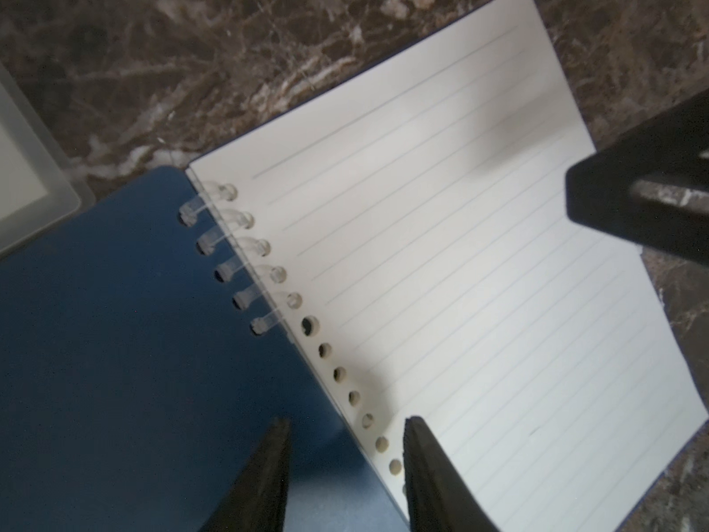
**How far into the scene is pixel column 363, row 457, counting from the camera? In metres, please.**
0.106

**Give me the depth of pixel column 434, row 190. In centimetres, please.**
11.8

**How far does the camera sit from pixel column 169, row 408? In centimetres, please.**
9.0

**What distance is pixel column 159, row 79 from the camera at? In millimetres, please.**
95

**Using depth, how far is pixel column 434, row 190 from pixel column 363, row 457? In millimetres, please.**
96

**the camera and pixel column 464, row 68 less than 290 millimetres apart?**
Yes

